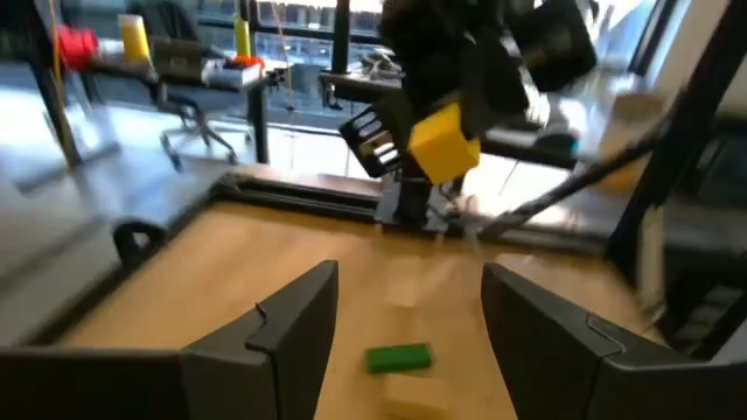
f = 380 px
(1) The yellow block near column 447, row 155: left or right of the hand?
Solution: That's right.
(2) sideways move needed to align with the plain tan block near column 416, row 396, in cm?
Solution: Probably 2.8 cm right.
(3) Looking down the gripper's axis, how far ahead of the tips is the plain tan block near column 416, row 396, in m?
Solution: That'd be 0.193 m.
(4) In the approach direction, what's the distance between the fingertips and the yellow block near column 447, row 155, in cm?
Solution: 16.5 cm more.
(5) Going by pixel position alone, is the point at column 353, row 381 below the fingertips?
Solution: Yes.
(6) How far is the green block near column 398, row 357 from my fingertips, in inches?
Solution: My estimate: 13.7 in.
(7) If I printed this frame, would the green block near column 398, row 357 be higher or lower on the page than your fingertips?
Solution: In the frame, the green block near column 398, row 357 appears lower than the fingertips.
